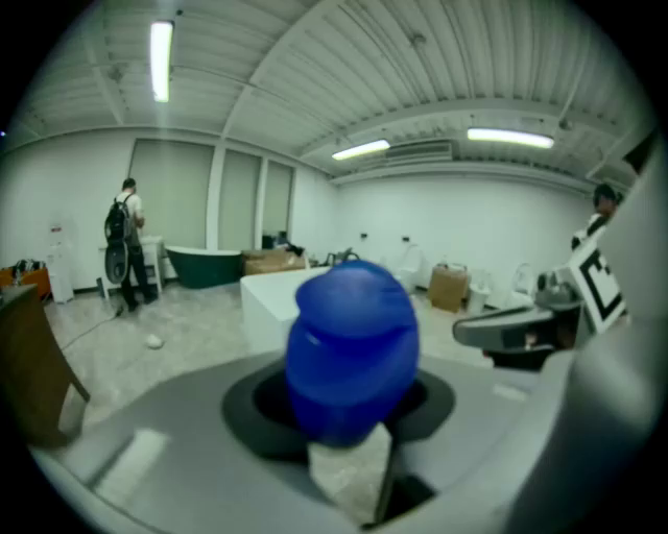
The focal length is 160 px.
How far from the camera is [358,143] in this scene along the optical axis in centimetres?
266.7

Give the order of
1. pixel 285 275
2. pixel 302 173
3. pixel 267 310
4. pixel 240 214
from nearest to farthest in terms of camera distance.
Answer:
pixel 267 310, pixel 285 275, pixel 240 214, pixel 302 173

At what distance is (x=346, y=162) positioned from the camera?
11.835ft

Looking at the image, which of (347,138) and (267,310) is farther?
(347,138)

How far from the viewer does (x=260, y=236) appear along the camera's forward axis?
3.17m

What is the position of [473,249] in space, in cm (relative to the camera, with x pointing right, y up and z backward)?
(268.6, 34.7, -246.7)

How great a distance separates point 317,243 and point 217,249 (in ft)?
8.29

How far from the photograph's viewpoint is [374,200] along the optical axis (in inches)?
150.02

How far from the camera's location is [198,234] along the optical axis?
2.36 metres

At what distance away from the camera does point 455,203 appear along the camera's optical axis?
259.7 centimetres

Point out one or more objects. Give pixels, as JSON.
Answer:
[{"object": "blue bottle", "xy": [350, 350]}]

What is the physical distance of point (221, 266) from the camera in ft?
7.41

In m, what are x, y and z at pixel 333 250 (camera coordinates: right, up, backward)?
(-0.041, 0.521, -4.839)

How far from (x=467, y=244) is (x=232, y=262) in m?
4.36

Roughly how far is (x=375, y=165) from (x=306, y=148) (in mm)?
1650

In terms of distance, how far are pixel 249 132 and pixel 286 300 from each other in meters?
3.45

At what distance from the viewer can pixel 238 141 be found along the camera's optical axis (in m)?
2.36
